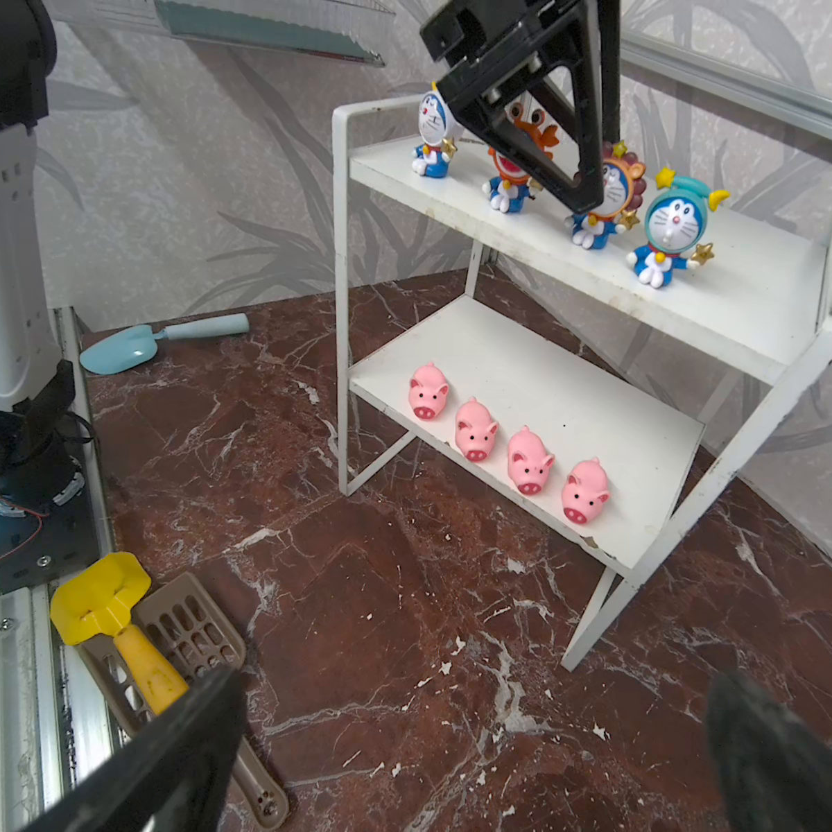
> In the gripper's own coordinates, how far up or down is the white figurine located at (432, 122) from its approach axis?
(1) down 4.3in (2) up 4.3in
(2)
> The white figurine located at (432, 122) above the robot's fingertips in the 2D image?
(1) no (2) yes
(2)
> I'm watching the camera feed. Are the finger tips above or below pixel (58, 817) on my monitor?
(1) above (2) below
(1)
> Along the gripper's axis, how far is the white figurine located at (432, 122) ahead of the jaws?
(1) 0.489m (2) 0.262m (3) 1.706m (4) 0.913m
(2)
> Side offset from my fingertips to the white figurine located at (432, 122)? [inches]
left 0.7in
